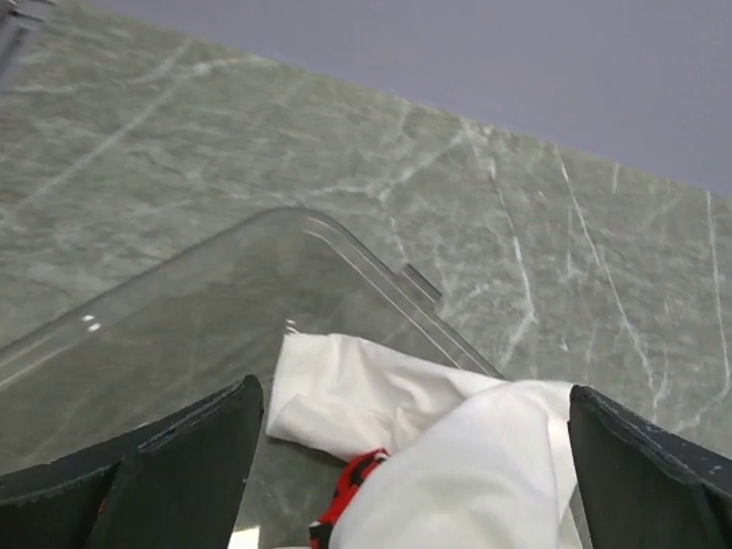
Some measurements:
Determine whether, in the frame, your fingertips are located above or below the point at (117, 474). Above
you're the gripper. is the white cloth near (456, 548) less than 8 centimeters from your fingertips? No
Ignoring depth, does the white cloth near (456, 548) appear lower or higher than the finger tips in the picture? Lower
